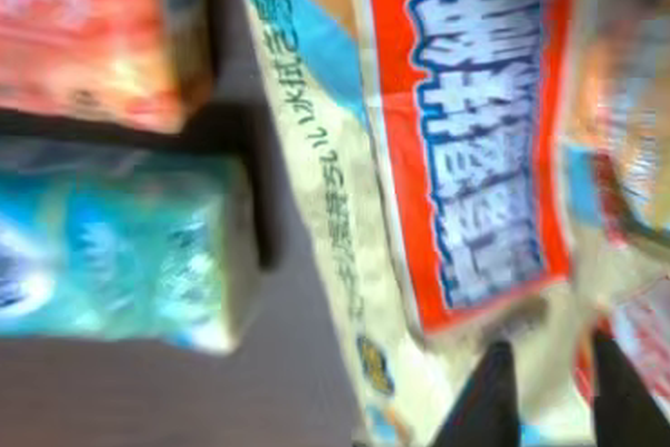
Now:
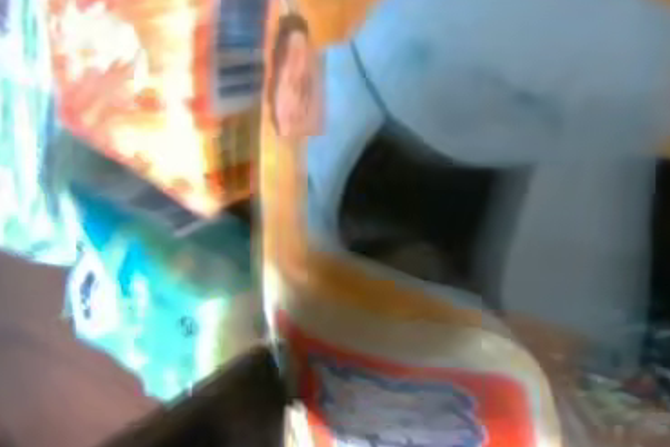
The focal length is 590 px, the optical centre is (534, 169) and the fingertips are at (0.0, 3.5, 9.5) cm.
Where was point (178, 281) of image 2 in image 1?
[154, 204]
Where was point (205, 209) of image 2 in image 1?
[166, 127]
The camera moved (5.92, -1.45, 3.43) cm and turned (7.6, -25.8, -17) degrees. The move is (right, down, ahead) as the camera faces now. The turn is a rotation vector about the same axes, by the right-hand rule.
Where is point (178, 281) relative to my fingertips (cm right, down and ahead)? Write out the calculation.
In image 1: (154, 204)
Lens distortion: small
Corrected for the turn = (154, 204) rotated by (-7.6, 25.8, 17) degrees = (452, 211)
Disparity in x = 452 - 178 = 274 px
Pixels from centre = 452 - 534 = -82 px
Depth = (focal length * move right - pixels from centre * move ahead) / disparity = (590 * 5.92 - (-82) * 3.43) / 274 = (3492.8 - (-281.26)) / 274 = 3774.06 / 274 = 13.8 cm
Right of the camera = (x - centre x) * depth / focal length = (178 - 534) * 13.8 / 590 = -8.3 cm
Down from the camera = (y - centre y) * depth / focal length = (281 - 169) * 13.8 / 590 = 2.6 cm
Offset = (right, down, depth) - fingertips = (-8.3, 2.6, 13.8) - (0.0, 3.5, 9.5) = (-8.3, -0.9, 4.3) cm
Is that point where the fingertips would close? no
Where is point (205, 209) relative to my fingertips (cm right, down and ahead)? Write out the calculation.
In image 1: (166, 127)
Lens distortion: small
Corrected for the turn = (166, 127) rotated by (-7.6, 25.8, 17) degrees = (481, 152)
Disparity in x = 481 - 205 = 276 px
Pixels from centre = 481 - 534 = -53 px
Depth = (focal length * move right - pixels from centre * move ahead) / disparity = (590 * 5.92 - (-53) * 3.43) / 276 = (3492.8 - (-181.79)) / 276 = 3674.59 / 276 = 13.3 cm
Right of the camera = (x - centre x) * depth / focal length = (205 - 534) * 13.3 / 590 = -7.4 cm
Down from the camera = (y - centre y) * depth / focal length = (209 - 169) * 13.3 / 590 = 0.9 cm
Offset = (right, down, depth) - fingertips = (-7.4, 0.9, 13.3) - (0.0, 3.5, 9.5) = (-7.4, -2.6, 3.8) cm
Is that point where the fingertips would close? no
